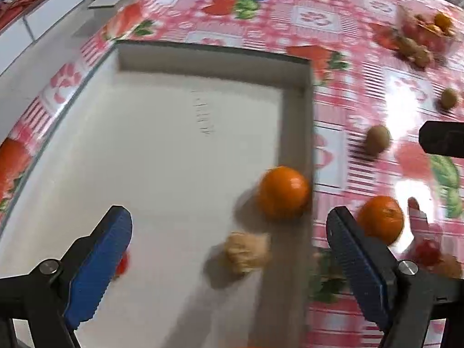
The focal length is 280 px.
1. What is the depth value of the pale lumpy fruit in cm?
roughly 15.9 centimetres
2. Which is farther out, the white tray or the worktop?
the worktop
3. For my lab report, what is the width of the pale lumpy fruit in cm?
roughly 2.7 centimetres
